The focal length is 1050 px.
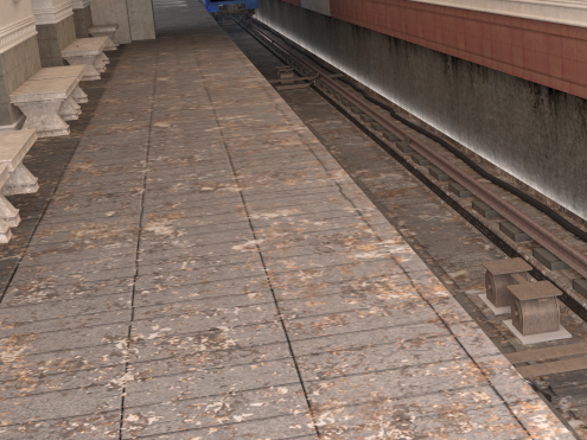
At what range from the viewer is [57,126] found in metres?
12.2

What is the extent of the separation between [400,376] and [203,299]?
1.65 meters

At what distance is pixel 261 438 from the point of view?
411cm

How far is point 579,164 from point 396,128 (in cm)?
556

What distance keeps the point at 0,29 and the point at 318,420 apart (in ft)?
29.1

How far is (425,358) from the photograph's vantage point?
4.71 meters

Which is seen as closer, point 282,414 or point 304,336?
point 282,414

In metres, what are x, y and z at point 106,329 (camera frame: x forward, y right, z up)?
(5.55, -0.95, -0.56)

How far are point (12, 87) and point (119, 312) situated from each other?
7.20 metres

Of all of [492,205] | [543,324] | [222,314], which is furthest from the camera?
[492,205]

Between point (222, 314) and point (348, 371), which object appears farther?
point (222, 314)

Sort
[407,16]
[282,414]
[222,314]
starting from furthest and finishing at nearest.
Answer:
[407,16] > [222,314] > [282,414]

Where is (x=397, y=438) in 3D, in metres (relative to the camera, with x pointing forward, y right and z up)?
(3.98, 0.40, -0.83)

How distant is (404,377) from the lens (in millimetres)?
4526

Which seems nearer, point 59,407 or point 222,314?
point 59,407

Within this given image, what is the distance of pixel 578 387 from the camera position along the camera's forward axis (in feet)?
22.7

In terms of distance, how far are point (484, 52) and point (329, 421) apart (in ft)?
30.9

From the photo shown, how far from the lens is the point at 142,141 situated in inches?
445

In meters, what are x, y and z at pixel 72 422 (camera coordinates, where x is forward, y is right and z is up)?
(4.46, -0.90, -0.83)

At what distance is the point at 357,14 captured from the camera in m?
21.6

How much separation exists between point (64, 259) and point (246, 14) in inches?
1561

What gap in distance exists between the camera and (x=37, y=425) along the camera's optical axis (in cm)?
447

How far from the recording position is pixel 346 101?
64.9ft
